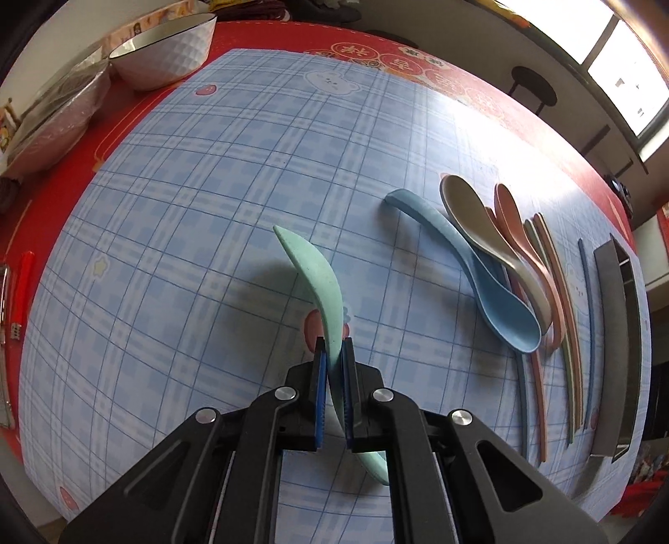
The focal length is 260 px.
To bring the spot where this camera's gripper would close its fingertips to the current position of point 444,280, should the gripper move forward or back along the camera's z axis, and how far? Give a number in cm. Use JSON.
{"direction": "forward", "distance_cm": 2.5}

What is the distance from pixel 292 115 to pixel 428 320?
19.7 centimetres

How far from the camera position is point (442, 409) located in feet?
0.418

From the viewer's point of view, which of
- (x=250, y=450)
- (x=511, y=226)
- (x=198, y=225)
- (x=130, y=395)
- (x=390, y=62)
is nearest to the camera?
(x=250, y=450)

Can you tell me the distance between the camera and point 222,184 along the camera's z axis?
0.515 ft

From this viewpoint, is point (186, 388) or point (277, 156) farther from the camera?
point (277, 156)

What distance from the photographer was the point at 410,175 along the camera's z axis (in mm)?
184

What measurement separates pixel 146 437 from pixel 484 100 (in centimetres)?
54.6

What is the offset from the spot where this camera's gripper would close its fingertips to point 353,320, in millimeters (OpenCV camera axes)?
(11, -12, 8)

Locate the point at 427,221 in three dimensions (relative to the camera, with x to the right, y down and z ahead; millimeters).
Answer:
(59, -35, 149)

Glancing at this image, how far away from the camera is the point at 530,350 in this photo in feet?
0.409

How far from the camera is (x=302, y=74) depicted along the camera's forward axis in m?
0.223

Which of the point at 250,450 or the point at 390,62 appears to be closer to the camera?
the point at 250,450

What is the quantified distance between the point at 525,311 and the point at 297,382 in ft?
0.515

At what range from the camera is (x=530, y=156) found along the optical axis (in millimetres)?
248

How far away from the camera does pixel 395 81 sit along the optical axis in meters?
0.245

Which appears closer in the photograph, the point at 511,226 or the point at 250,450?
the point at 250,450

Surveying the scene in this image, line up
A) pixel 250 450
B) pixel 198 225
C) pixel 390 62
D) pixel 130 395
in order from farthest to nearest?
pixel 390 62 > pixel 198 225 > pixel 130 395 > pixel 250 450

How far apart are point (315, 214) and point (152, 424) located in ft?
0.533

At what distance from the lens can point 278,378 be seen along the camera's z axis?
0.122 meters

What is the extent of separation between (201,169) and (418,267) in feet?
0.546

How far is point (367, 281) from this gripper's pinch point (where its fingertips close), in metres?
0.043

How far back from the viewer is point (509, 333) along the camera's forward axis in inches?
5.31

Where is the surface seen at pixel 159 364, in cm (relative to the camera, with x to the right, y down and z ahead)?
(-9.5, 4.8, 11.3)

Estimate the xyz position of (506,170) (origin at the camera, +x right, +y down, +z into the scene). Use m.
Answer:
(0.192, -0.119, 0.218)

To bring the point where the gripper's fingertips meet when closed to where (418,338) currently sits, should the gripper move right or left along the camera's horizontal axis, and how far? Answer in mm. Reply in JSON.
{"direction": "right", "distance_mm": 50}

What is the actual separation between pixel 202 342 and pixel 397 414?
0.106 m
